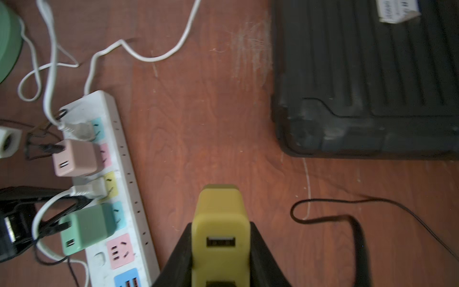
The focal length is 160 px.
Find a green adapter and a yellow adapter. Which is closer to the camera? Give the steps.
Green adapter: at (93, 225), depth ≈ 19.2 cm
Yellow adapter: at (220, 225), depth ≈ 7.0 cm
Compare the depths: 7.0 < 19.2
Answer: yellow adapter
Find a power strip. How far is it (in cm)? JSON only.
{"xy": [122, 257], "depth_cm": 21.3}
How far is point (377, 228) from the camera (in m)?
0.22
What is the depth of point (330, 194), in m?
0.23
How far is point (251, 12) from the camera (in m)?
0.28
